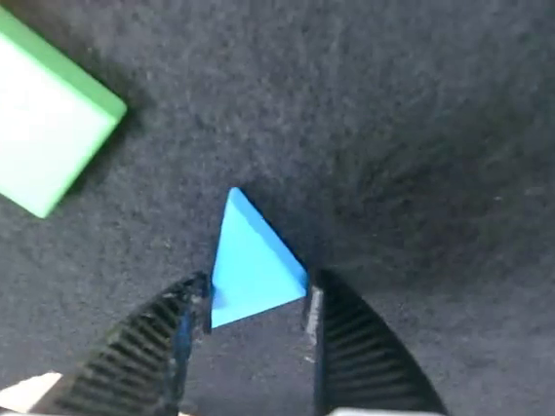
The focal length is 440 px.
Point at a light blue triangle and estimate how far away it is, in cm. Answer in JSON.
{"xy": [254, 264], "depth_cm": 12.5}
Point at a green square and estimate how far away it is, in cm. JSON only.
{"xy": [18, 117], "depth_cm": 9.6}
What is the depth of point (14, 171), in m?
0.10
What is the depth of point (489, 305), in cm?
13.6
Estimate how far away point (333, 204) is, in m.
0.12
